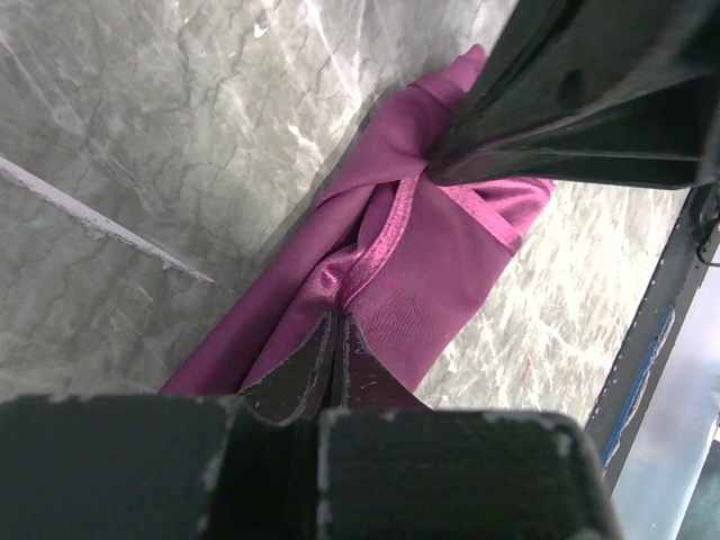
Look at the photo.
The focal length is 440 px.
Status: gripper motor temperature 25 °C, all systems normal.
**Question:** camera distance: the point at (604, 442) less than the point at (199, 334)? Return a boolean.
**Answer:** false

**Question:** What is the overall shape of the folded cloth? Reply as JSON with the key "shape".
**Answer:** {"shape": "long folded strip"}

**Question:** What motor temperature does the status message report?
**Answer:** 25 °C

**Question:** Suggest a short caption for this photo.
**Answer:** Gripper pinching purple cloth

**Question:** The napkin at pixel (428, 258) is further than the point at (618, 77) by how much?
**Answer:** 4.0 inches

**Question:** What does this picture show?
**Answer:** Dark gripper fingers are touching a folded purple cloth that lies on a scuffed grey surface.

